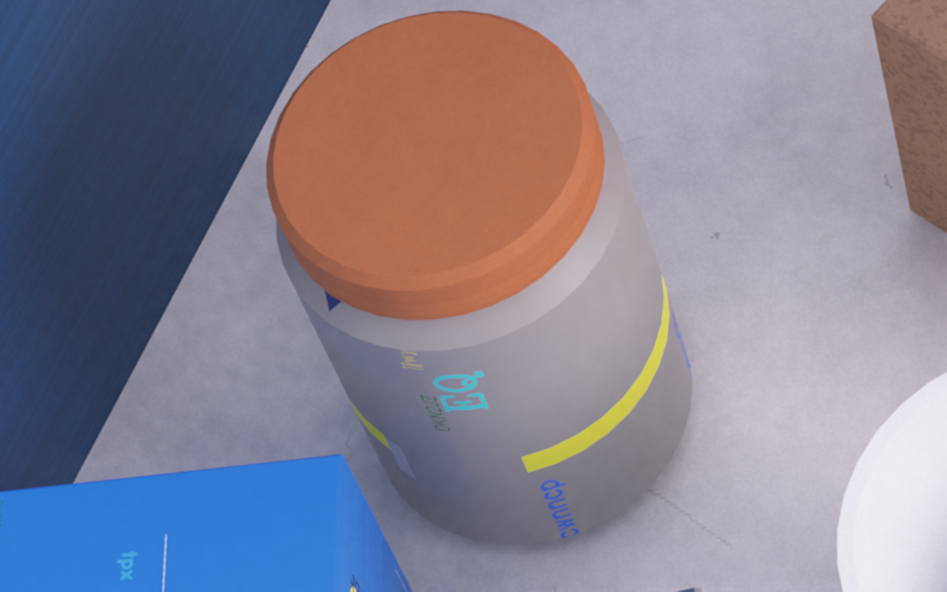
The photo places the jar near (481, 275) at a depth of 65.5 centimeters.
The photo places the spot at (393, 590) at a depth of 72.3 centimeters.
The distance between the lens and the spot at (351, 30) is 83.1 centimeters.
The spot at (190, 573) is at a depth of 68.3 centimeters.
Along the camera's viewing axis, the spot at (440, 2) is 82.9 centimeters out.
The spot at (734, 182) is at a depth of 78.3 centimeters.
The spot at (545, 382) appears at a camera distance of 68.7 centimeters.
